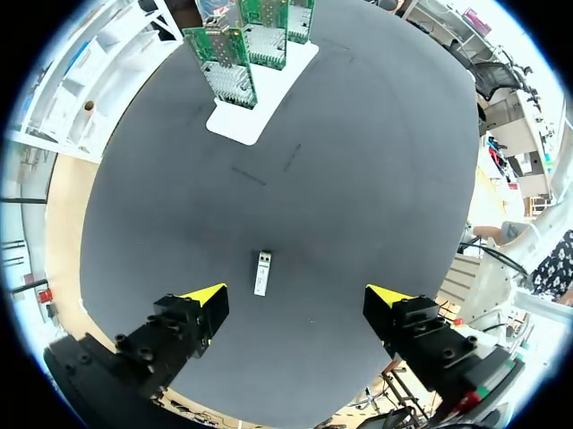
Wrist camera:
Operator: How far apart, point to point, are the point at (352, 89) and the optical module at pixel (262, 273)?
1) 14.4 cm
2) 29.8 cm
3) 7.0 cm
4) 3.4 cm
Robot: 2
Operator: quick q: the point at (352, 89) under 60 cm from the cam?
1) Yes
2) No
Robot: 1
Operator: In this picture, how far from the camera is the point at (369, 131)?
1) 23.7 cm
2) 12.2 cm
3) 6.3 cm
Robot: 1
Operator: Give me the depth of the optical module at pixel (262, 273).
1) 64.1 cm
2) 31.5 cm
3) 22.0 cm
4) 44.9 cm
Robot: 3
